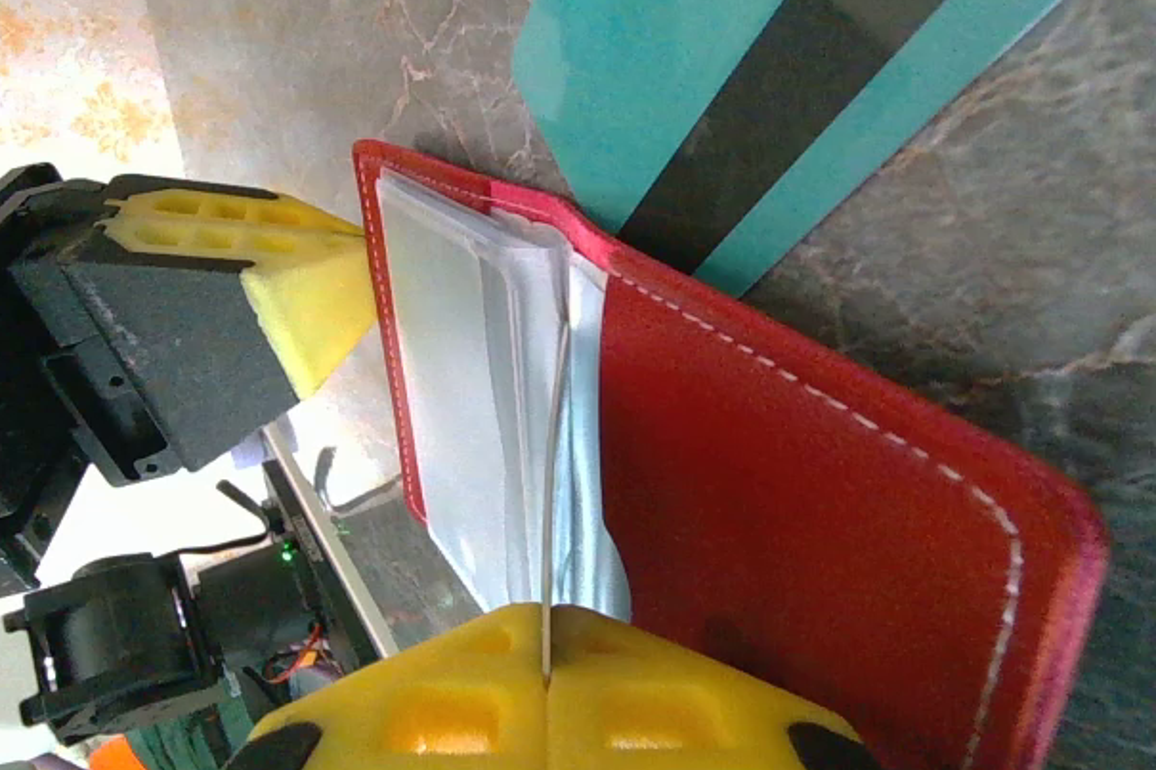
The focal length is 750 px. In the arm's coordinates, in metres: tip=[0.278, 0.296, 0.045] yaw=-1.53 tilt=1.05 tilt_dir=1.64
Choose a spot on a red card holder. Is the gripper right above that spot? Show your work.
Red card holder: at (818, 530)
Spot straight below the gripper: (682, 583)
Gap right in the picture ≈ 0.019 m
Gap up in the picture ≈ 0.021 m
Picture right, in the arm's axes = (cos(yaw), sin(yaw)) = (cos(-1.53), sin(-1.53)) = (0.041, -0.999)
Picture up, in the arm's axes = (-sin(yaw), cos(yaw)) = (0.999, 0.041)
Move = gap right × picture right + gap up × picture up = 0.019 × (0.041, -0.999) + 0.021 × (0.999, 0.041) = (0.022, -0.018) m
New position = tip + move = (0.278, 0.296) + (0.022, -0.018) = (0.300, 0.278) m
Distance to move = √(0.022² + (-0.018)²) = 0.028 m
Lined up (within 0.02 m)? 0.028 ≥ 0.02, so no
